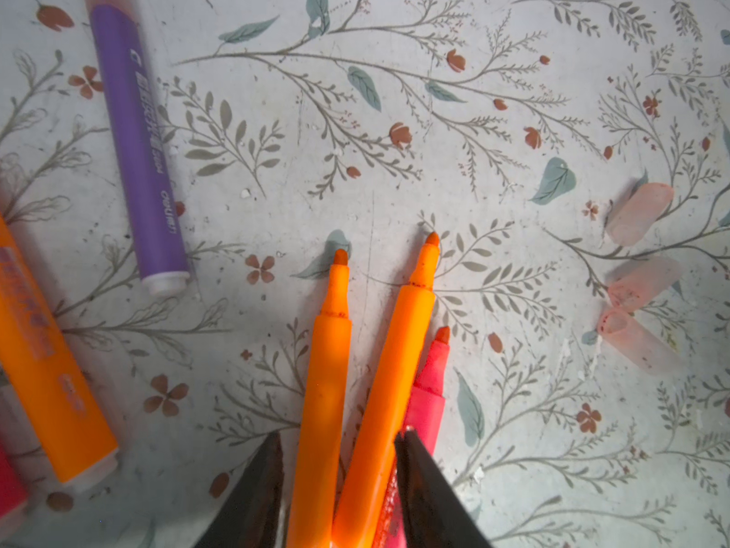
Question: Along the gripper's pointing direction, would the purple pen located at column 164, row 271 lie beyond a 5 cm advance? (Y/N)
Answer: N

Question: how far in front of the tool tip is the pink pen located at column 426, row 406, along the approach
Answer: ~2.3 cm

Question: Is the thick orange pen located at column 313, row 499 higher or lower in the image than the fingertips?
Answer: lower

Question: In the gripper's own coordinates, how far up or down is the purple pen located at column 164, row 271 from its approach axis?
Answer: 4.2 cm up

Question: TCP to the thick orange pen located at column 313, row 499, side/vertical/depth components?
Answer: 0.9 cm to the left, 2.5 cm down, 0.1 cm back

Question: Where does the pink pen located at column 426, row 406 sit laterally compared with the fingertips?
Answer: 3.4 cm to the right

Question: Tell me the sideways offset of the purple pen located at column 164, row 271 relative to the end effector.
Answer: 5.9 cm to the left

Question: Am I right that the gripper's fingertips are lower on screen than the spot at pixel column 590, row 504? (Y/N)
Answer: N

